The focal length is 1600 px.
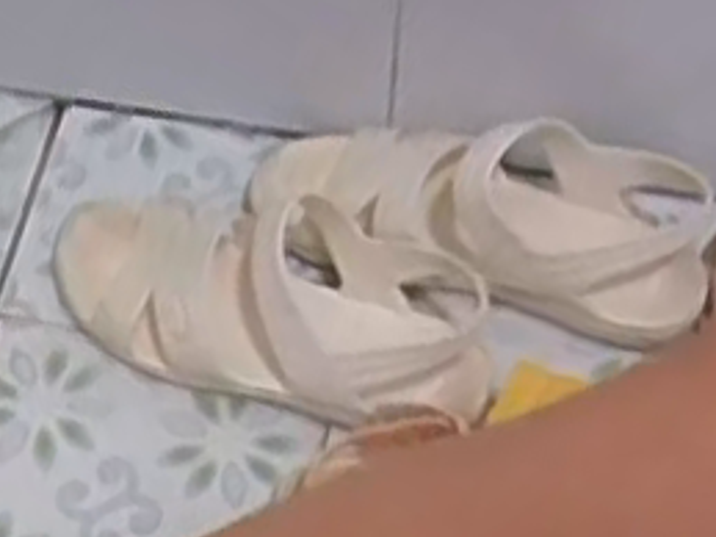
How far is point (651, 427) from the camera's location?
472 millimetres

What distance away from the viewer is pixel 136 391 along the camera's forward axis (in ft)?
2.812

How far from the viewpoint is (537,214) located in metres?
0.930

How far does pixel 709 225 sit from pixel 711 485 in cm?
50.9

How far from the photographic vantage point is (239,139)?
3.199 ft

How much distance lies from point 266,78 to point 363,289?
14.8 cm

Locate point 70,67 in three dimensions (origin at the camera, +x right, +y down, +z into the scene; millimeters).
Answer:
(-178, -125, 980)

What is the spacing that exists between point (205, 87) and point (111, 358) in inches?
7.47

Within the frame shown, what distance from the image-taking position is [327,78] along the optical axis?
0.928 metres

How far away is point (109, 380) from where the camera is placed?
0.863 meters

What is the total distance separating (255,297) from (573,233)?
0.638 feet

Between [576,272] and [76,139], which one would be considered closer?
[576,272]

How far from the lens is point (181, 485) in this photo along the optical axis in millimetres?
830

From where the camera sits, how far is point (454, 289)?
2.966 feet

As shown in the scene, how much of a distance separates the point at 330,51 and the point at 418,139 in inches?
2.78

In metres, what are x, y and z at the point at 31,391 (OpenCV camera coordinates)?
(-0.177, 0.067, 0.861)

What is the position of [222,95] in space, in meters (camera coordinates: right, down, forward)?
(-0.082, -0.105, 0.967)

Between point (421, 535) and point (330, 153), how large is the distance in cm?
44.5

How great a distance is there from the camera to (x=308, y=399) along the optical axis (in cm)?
84.8
